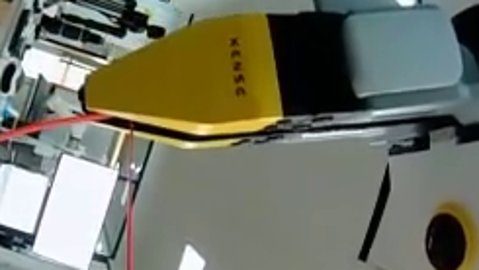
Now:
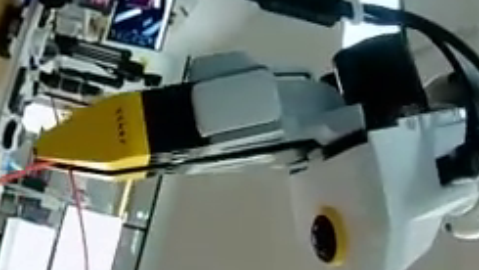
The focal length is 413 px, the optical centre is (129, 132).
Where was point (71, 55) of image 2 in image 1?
[74, 1]
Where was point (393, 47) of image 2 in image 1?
out of view
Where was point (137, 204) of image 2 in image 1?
[130, 156]
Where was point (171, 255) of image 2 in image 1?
[161, 210]
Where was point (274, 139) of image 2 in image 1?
[428, 111]
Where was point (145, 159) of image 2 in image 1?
[265, 123]
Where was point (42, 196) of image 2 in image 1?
[36, 142]
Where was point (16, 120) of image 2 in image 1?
[15, 63]
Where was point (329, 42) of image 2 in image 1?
hidden
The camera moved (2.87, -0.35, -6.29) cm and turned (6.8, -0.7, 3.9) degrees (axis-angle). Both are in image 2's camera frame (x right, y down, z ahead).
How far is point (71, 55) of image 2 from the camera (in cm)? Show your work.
In image 1: (74, 1)
Lens distortion: too large to triangulate
Depth: about 420.2 cm
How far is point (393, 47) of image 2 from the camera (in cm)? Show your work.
In image 1: out of view, so can't triangulate
Depth: about 17.3 cm
